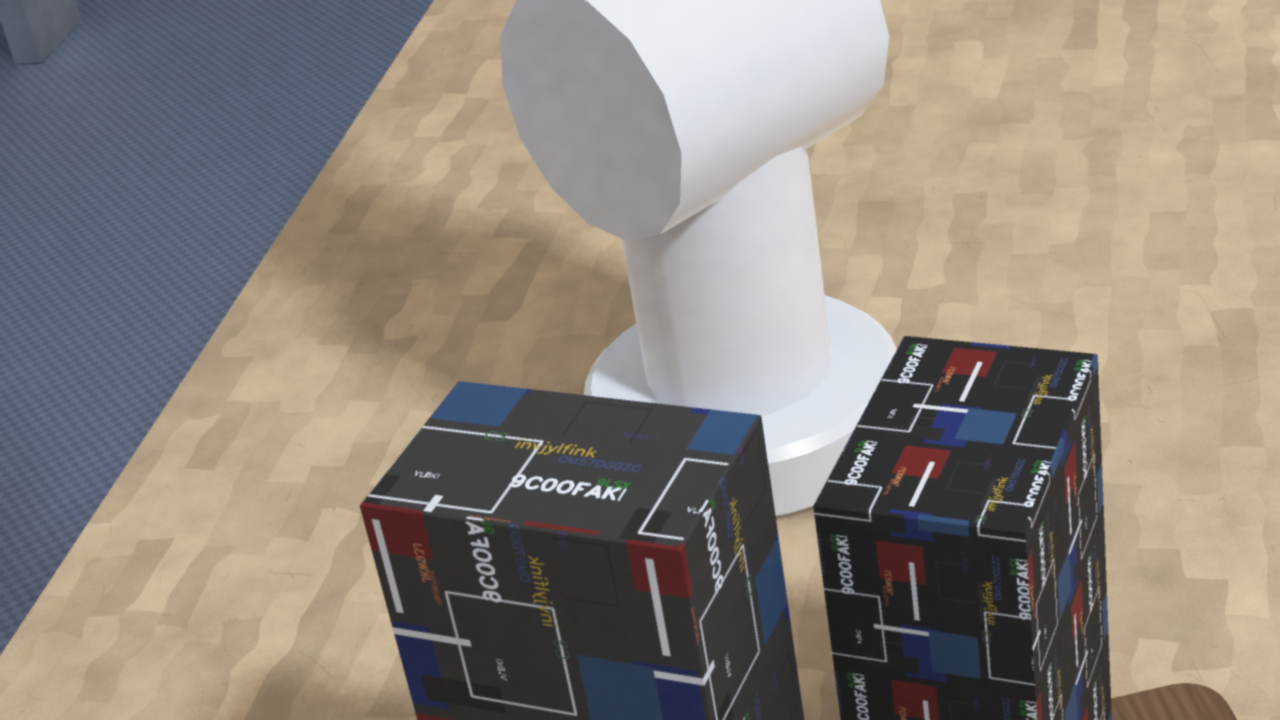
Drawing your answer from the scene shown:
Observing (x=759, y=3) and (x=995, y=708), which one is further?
(x=759, y=3)

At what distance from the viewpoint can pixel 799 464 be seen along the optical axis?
893 millimetres

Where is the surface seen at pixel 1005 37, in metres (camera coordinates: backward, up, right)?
(-1.259, 0.187, 0.212)

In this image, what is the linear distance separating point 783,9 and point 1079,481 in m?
0.240

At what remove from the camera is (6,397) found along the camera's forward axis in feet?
7.975

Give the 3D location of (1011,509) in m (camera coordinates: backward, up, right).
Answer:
(-0.628, -0.043, 0.107)

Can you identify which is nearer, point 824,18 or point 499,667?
point 499,667

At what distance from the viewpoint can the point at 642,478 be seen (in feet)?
2.020

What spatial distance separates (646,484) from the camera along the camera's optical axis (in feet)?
2.011

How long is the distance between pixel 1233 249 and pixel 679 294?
1.002 ft

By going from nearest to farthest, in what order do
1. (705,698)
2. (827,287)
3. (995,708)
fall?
(705,698) → (995,708) → (827,287)

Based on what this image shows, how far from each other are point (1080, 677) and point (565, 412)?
0.199m

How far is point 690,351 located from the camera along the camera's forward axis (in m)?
0.898

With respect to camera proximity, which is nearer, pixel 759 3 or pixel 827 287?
pixel 759 3

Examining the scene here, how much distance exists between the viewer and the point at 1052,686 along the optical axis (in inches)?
26.53

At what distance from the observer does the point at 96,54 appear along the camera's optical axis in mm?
3224

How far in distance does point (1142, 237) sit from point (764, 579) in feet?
1.539

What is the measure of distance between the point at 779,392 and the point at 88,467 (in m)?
1.521

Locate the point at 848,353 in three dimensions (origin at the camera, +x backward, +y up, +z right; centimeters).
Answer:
(-94.2, 0.3, 9.0)

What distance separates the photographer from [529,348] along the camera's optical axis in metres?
1.050

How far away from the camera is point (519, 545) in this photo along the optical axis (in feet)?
2.000

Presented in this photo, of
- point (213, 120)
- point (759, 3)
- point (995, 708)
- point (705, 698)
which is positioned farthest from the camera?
point (213, 120)

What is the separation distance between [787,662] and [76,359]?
6.334 feet
